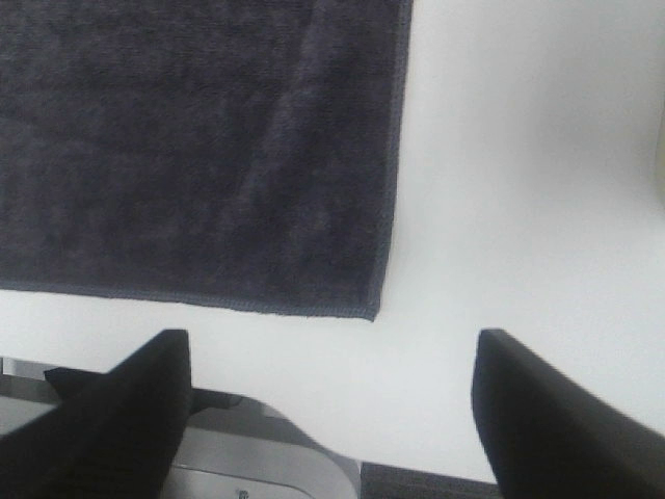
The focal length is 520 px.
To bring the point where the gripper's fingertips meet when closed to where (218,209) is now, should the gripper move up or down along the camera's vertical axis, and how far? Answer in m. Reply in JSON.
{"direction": "up", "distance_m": 0.042}

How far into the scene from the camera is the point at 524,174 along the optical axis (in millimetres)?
229

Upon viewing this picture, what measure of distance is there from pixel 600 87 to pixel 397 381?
0.522 feet

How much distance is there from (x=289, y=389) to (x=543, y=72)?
0.19 m

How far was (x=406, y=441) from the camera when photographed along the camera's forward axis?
261 millimetres

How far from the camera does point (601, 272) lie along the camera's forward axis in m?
0.23

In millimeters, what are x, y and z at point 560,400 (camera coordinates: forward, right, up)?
(87, 38, -28)

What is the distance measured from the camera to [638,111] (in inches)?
8.60

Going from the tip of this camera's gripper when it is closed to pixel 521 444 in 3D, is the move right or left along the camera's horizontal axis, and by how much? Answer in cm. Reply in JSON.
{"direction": "right", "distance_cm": 3.4}

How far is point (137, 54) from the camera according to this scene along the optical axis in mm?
233

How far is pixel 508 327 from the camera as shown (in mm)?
243

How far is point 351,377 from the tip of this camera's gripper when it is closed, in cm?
14.3

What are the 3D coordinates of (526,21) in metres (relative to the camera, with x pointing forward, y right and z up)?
(0.216, 0.080, 0.087)

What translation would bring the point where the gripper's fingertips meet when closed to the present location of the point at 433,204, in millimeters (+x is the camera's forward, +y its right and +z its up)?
(115, 46, 44)

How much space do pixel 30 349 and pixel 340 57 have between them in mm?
215

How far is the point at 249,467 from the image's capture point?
272 millimetres

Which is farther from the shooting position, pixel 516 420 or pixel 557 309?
pixel 557 309

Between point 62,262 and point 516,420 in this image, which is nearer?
point 516,420

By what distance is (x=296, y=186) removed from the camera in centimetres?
23.7

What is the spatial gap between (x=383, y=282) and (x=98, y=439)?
18.0cm

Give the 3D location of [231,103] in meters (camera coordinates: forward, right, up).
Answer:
(0.233, -0.046, 0.057)

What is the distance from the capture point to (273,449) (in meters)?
0.27

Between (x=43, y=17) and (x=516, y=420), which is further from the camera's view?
(x=43, y=17)

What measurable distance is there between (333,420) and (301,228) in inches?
3.94

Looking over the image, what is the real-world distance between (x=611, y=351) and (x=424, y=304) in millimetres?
87
